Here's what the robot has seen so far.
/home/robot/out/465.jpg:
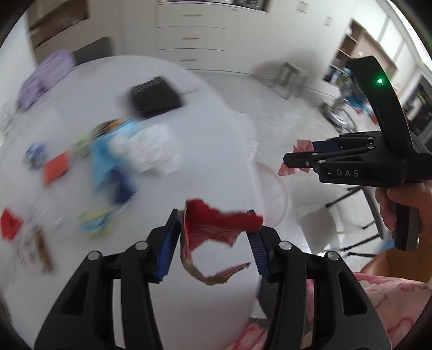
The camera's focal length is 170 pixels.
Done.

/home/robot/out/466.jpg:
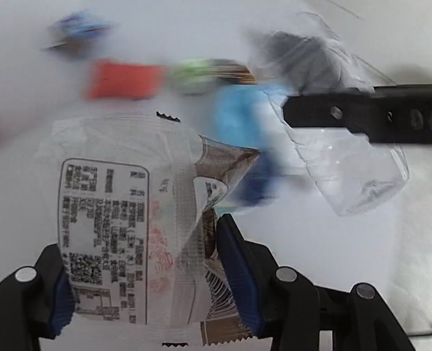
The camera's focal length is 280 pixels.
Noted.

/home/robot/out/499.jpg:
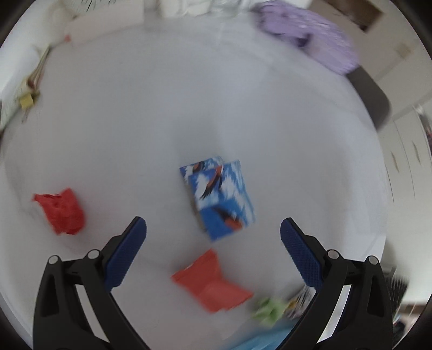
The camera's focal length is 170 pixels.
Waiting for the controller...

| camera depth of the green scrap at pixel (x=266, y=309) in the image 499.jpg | 14.0 centimeters |
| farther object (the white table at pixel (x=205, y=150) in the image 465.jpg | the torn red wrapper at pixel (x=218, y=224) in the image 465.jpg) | the white table |
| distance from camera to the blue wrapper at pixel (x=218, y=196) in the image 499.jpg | 13.9 centimeters |
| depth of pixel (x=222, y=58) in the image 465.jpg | 164.0 centimeters |
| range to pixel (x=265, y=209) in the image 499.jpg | 18.7 centimeters |
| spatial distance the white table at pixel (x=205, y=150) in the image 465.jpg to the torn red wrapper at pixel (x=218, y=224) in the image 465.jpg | 21.0 centimeters |
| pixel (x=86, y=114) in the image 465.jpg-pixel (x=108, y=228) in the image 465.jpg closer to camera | pixel (x=108, y=228) in the image 465.jpg |
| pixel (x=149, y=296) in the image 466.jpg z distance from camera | 8.6 centimeters |
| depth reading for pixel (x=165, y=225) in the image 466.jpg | 9.1 centimeters |
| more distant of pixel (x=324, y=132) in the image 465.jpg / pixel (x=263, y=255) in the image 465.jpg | pixel (x=324, y=132) in the image 465.jpg |
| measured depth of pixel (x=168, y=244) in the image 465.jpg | 8.2 centimeters |
